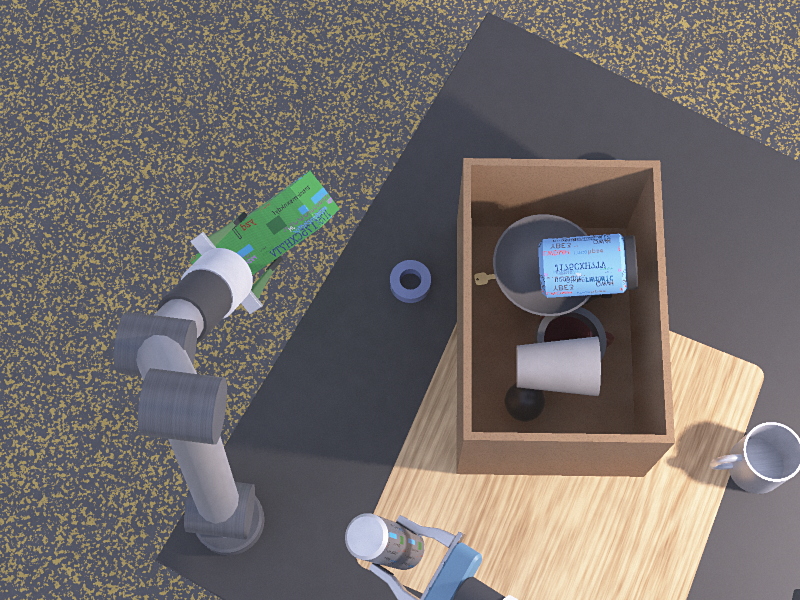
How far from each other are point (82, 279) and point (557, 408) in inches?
52.44

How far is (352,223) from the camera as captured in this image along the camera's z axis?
284.6 centimetres

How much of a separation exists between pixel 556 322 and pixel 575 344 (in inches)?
6.84

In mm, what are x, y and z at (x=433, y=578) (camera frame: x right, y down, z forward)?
(39, 322, 1513)

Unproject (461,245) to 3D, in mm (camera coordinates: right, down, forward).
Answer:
(83, -73, 1763)

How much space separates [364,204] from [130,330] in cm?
143.5

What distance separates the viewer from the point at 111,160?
2895mm

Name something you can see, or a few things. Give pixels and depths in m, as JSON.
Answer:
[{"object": "jar", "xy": [588, 265], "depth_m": 1.681}, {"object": "ball", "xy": [524, 403], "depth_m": 1.793}]

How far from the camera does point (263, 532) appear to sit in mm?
1796

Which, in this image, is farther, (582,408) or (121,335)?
(582,408)

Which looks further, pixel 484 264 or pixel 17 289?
pixel 17 289

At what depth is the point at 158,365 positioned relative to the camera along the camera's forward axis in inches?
55.40

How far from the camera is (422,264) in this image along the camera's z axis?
1900 millimetres

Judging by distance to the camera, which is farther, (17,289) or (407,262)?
(17,289)

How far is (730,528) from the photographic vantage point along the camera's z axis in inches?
70.74

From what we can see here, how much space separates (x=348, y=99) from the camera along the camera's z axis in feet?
9.65

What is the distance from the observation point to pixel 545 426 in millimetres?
1839

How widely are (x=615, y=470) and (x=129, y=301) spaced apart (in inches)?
53.28
